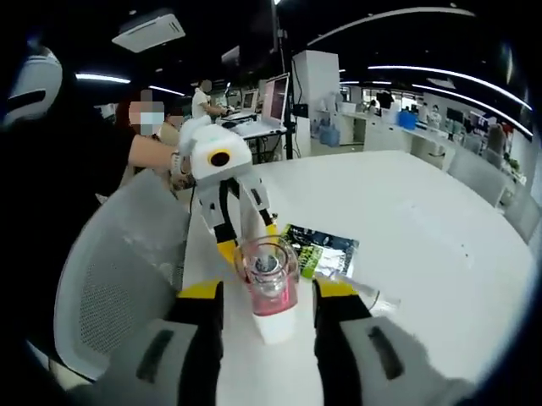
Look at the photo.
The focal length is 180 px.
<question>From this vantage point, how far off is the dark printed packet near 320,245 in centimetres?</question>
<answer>~32.0 centimetres.</answer>
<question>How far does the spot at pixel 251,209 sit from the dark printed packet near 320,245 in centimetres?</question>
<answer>~23.5 centimetres.</answer>
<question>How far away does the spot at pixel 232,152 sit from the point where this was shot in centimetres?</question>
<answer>~19.4 centimetres.</answer>
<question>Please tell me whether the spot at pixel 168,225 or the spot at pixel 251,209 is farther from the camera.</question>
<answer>The spot at pixel 168,225.</answer>
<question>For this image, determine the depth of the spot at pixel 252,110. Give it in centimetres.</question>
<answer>~145.4 centimetres.</answer>
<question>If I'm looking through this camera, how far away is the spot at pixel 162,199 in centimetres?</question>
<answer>~37.8 centimetres.</answer>
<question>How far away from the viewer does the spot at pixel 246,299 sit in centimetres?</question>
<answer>~24.0 centimetres.</answer>
